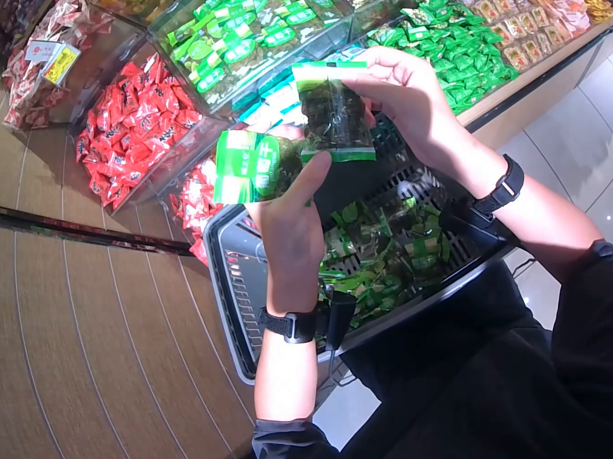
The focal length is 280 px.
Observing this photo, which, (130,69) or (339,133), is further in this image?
(130,69)

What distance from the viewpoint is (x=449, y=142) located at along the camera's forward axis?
216 mm

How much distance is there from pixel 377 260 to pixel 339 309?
0.967ft

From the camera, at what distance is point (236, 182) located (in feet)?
0.815

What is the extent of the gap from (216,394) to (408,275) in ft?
1.477

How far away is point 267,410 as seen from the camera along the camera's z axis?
1.009 feet

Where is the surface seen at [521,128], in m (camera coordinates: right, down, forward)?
(0.958, -0.444, 0.915)

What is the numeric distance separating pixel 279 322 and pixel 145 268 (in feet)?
1.224

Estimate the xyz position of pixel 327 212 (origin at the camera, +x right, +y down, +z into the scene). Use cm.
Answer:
(4.6, -3.9, 62.5)

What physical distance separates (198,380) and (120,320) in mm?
187

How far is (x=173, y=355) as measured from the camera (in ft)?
1.460

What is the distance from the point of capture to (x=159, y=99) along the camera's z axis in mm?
424

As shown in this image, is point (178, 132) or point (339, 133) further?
point (178, 132)

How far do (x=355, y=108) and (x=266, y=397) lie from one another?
0.340 metres

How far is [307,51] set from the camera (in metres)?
0.467

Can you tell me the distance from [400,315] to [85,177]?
2.093ft

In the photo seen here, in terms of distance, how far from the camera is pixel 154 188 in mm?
607

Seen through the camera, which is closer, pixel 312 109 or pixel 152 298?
pixel 312 109

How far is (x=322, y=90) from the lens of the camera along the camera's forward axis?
236 mm

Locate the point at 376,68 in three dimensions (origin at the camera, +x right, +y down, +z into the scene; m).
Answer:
(0.071, -0.160, 0.241)

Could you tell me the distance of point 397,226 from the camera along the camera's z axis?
0.588 meters
